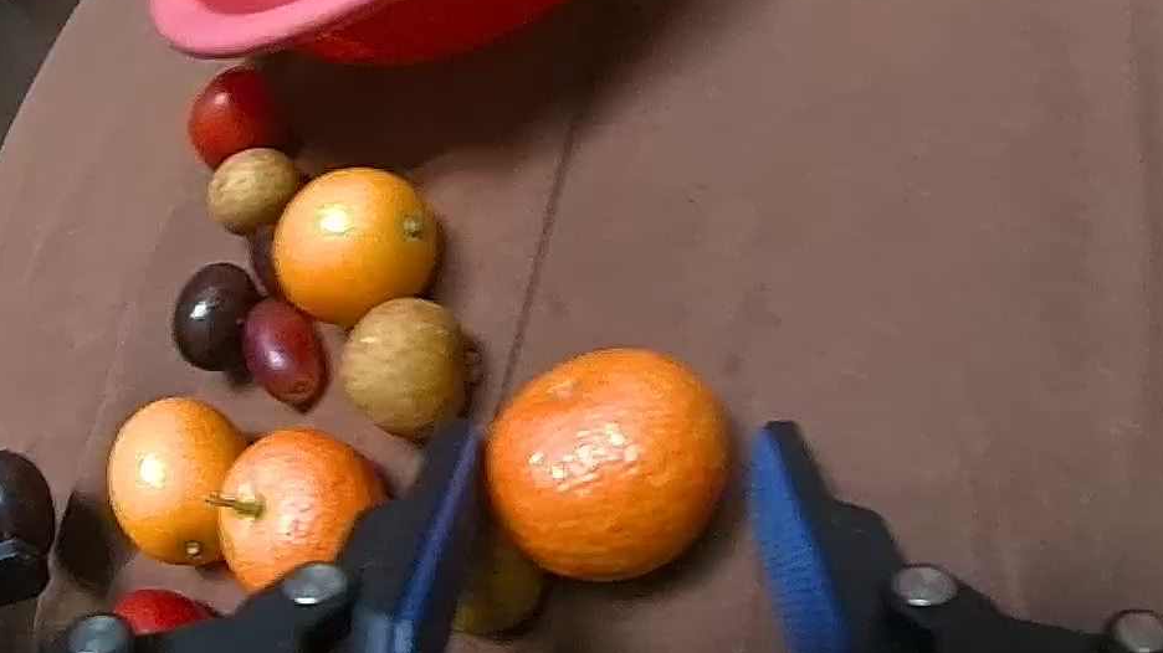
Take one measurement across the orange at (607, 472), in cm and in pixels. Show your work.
Physical span ≈ 3.6 cm
Opposite edges: (607, 349), (607, 579)
Span in pixels = 579 - 349 = 230 px
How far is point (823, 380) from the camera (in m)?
0.13
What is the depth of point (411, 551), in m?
0.09
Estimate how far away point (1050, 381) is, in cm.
11.6
